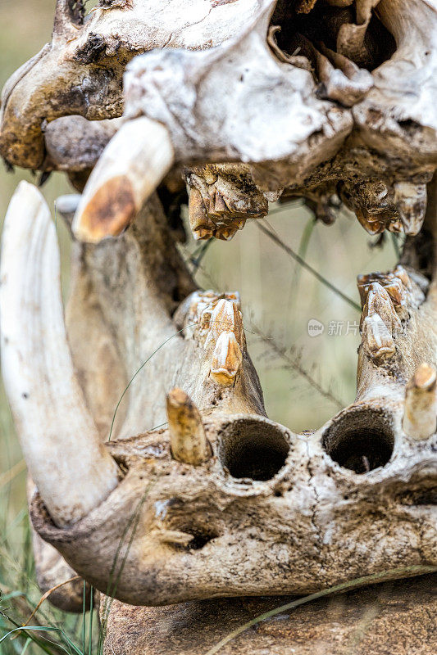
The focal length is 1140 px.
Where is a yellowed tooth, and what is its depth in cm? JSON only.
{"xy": [186, 429], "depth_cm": 85.2}
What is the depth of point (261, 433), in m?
0.917
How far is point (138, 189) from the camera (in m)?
0.806
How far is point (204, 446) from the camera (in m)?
0.869
